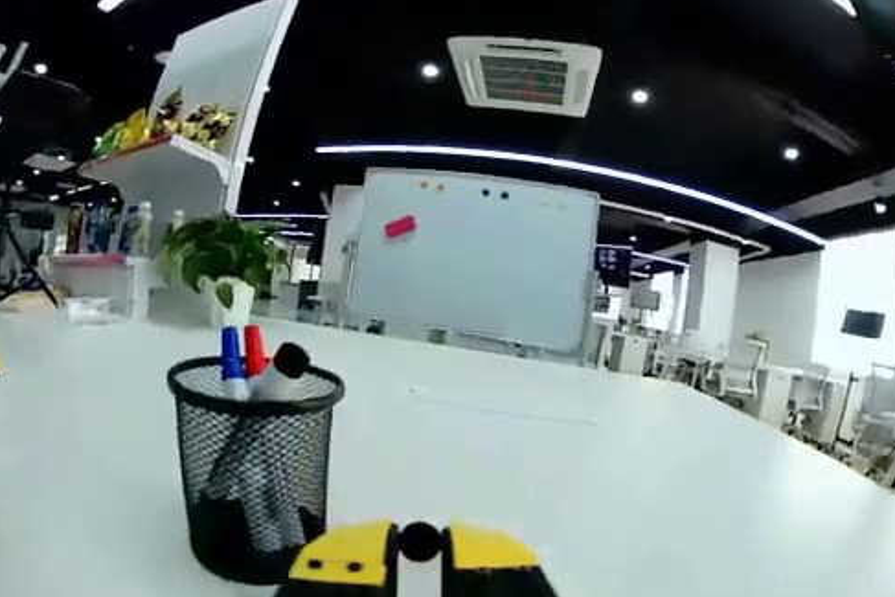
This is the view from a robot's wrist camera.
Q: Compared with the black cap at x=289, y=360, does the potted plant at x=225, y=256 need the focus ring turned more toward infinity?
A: yes
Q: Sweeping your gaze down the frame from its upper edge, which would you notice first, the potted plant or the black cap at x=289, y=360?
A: the potted plant
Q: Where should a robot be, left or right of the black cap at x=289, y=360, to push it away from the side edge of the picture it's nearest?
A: left
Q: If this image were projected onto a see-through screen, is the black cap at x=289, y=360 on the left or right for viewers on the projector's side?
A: left
